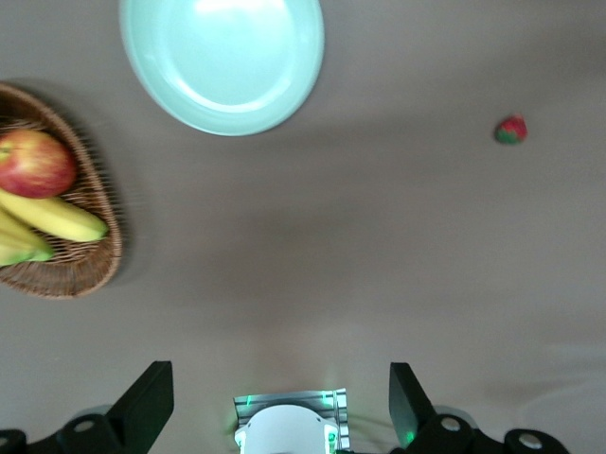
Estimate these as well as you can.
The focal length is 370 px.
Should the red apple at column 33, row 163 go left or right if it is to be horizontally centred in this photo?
right
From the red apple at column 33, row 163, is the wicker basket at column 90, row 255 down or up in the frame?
down
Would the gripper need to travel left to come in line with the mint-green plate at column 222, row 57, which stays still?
Yes
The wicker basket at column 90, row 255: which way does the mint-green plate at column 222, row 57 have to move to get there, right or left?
left
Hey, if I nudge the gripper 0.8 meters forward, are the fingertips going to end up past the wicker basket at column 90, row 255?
Yes
